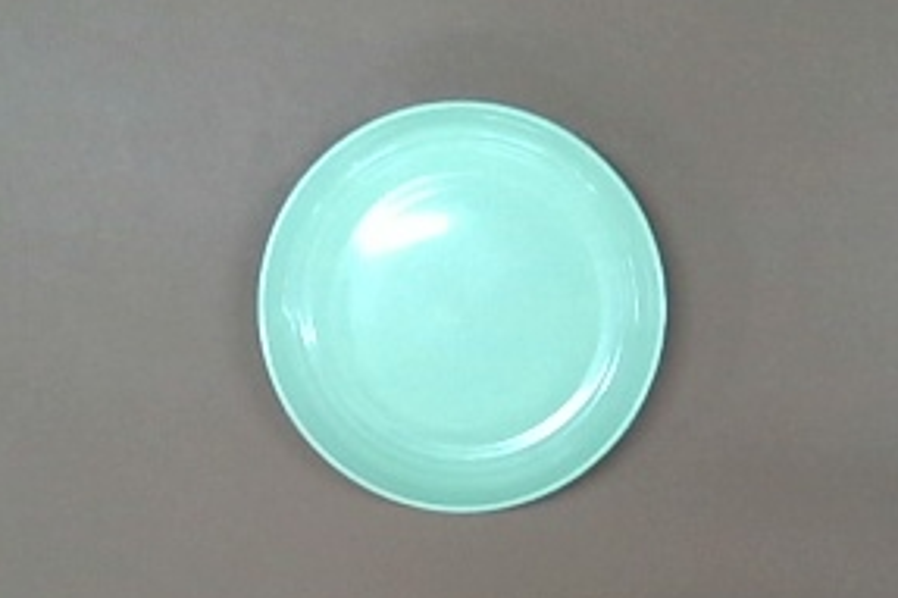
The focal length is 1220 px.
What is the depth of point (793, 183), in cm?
60.1
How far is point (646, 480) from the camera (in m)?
0.625
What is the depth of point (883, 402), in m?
0.614
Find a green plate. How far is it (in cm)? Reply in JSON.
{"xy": [458, 270], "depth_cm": 61.1}
